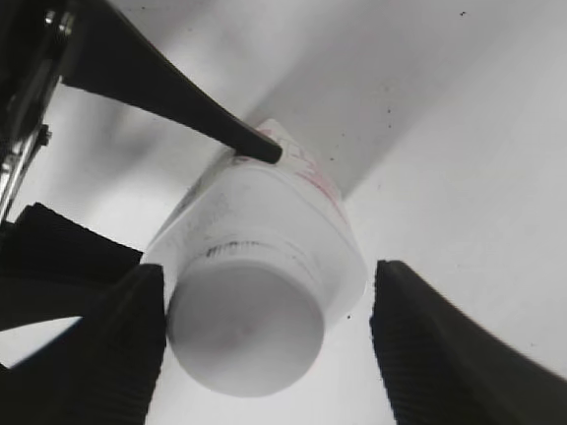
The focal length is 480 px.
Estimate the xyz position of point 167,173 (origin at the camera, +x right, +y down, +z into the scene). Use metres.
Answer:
(-0.056, -0.019, 0.234)

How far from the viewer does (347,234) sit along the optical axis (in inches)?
5.63

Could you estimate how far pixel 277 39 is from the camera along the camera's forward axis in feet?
0.698

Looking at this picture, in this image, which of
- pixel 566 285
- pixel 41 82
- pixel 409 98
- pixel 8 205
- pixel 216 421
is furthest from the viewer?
pixel 216 421

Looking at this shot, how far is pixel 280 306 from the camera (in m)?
0.111

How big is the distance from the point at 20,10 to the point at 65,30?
0.035 ft

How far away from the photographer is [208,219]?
13.3cm

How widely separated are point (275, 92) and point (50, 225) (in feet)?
0.364

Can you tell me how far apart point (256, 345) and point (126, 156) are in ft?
0.491

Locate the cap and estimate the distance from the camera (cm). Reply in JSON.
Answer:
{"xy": [245, 329], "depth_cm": 11.2}

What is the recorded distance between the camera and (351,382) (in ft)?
0.860

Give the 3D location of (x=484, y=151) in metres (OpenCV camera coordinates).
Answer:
(0.092, -0.028, 0.222)

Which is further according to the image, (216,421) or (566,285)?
(216,421)

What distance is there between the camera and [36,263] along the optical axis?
148mm

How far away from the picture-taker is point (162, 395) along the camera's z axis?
0.895 feet

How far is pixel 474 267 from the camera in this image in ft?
0.784

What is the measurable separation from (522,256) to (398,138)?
0.275ft

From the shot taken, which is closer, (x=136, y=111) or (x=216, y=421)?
(x=136, y=111)
